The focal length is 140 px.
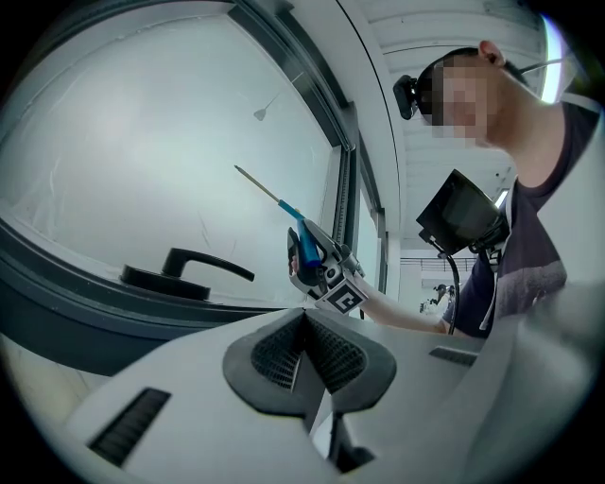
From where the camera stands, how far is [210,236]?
0.22 m

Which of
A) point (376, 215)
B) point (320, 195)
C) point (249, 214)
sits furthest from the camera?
point (376, 215)

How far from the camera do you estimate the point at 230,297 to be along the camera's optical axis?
0.23 metres

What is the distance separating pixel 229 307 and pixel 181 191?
200mm

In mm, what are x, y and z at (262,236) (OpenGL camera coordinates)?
(-92, 9, -313)

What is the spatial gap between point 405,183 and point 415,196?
39.9 centimetres

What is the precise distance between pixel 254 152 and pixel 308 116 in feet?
1.32

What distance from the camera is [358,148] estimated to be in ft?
2.19

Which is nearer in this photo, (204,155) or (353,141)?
(204,155)

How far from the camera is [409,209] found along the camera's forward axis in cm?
215.4

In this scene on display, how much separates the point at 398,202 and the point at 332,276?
7.891 ft

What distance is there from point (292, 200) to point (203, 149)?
25.7cm

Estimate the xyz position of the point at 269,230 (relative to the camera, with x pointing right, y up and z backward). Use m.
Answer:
(-0.079, 0.025, -0.332)

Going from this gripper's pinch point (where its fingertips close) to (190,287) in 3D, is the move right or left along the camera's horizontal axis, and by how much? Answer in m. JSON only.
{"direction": "left", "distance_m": 0.160}

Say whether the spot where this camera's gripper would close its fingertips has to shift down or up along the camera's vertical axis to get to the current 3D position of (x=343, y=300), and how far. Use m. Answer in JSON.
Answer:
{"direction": "down", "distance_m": 0.040}

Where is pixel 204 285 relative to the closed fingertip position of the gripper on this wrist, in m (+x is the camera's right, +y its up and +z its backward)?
(-0.166, -0.018, -0.088)

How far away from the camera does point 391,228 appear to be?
271.1 centimetres

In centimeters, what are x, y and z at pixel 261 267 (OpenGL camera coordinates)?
(-9.3, -5.8, -30.6)

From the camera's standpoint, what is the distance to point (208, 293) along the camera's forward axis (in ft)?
0.59

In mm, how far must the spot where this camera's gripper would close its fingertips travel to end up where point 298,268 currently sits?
130

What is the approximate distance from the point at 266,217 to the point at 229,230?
0.10m

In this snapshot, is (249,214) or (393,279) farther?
(393,279)

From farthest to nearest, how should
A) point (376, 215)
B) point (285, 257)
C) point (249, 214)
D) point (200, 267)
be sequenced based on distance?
point (376, 215)
point (285, 257)
point (249, 214)
point (200, 267)

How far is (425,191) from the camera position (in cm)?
170.8

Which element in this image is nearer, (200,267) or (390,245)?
(200,267)

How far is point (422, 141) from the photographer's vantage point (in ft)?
3.69

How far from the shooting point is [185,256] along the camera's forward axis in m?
0.16
